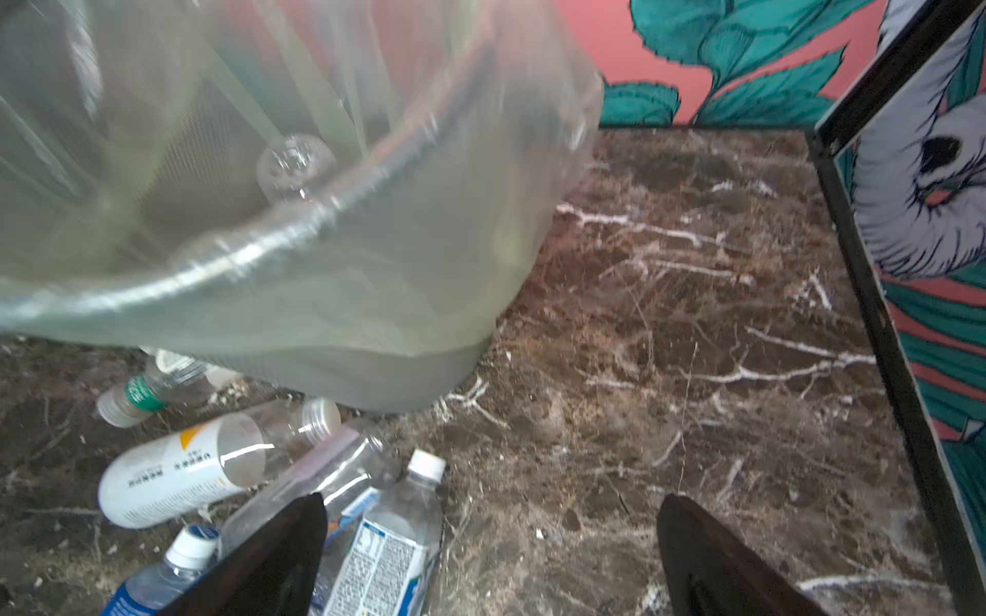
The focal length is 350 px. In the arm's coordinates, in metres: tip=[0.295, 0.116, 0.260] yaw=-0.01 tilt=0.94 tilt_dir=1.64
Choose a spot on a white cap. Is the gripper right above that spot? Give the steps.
White cap: pixel (427, 467)
Going straight down, the gripper lands at: (514, 508)
Offset right in the picture ~ -0.071 m
Offset up in the picture ~ 0.030 m
Picture right, in the arm's axes = (cos(yaw), sin(yaw)) = (cos(-0.01), sin(-0.01)) = (1.000, -0.010)
Picture up, in the arm's axes = (-sin(yaw), cos(yaw)) = (0.010, 1.000)
Move = offset right * picture right + offset up * picture up = -0.071 * (1.000, -0.010) + 0.030 * (0.010, 1.000) = (-0.071, 0.031) m
New position = tip + move = (0.295, 0.116) + (-0.071, 0.031) = (0.224, 0.147) m
Distance to move = sqrt((-0.071)**2 + 0.031**2) = 0.077 m
Lined up (within 0.02 m)? 0.077 >= 0.02, so no
